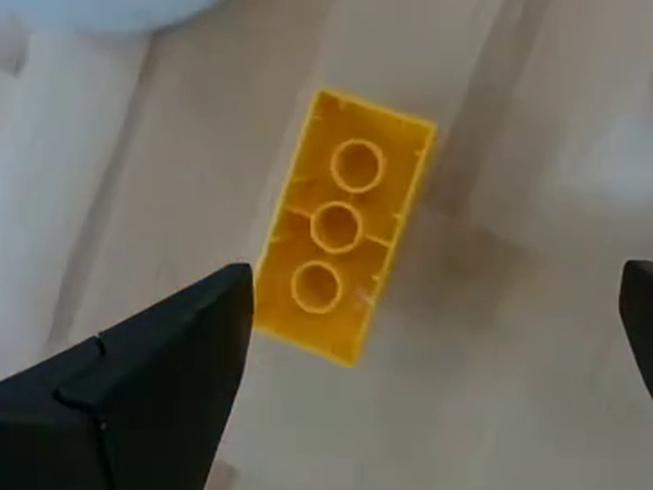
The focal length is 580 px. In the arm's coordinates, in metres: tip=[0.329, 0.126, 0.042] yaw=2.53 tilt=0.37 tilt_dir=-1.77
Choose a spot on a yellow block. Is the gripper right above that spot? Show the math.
Yellow block: pixel (343, 228)
Spot straight below the gripper: (454, 248)
Gap right in the picture ~ -0.027 m
Gap up in the picture ~ 0.007 m
Picture right, in the arm's axes = (cos(yaw), sin(yaw)) = (cos(2.53), sin(2.53)) = (-0.819, 0.574)
Picture up, in the arm's axes = (-sin(yaw), cos(yaw)) = (-0.574, -0.819)
Move = gap right * picture right + gap up * picture up = -0.027 * (-0.819, 0.574) + 0.007 * (-0.574, -0.819) = (0.018, -0.021) m
Goal = tip + move = (0.329, 0.126) + (0.018, -0.021) = (0.347, 0.105) m
Distance to move = sqrt(0.018**2 + (-0.021)**2) = 0.028 m
Lined up (within 0.02 m)? 0.028 >= 0.02, so no
